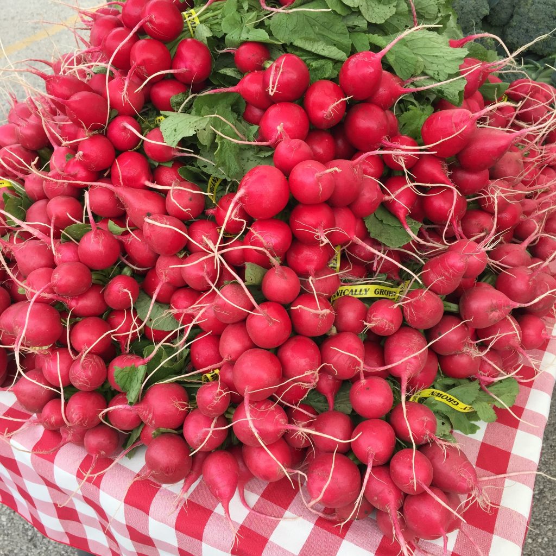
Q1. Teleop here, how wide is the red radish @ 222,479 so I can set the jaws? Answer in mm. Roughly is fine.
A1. 26mm

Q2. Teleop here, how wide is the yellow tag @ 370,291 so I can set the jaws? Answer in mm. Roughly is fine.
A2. 11mm

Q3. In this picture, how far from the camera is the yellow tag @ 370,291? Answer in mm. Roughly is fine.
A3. 470mm

